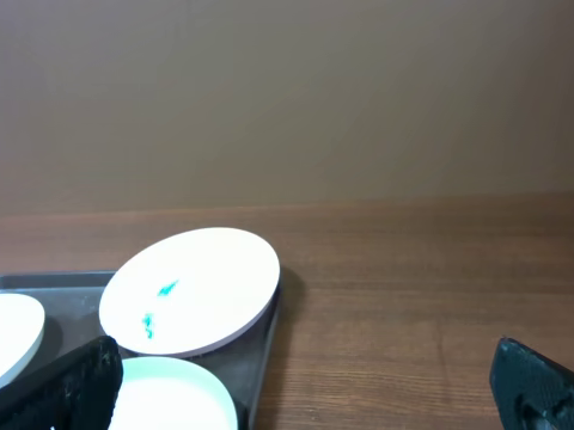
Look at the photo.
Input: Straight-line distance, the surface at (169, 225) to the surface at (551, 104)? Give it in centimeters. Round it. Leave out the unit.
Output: 59
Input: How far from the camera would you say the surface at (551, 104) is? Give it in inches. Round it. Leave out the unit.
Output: 21
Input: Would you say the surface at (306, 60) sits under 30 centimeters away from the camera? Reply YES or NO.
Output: NO
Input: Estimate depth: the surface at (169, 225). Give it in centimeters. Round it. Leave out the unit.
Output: 62
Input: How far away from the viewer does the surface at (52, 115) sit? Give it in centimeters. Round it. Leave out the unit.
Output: 64
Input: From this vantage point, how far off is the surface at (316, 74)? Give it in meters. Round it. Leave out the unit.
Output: 0.55
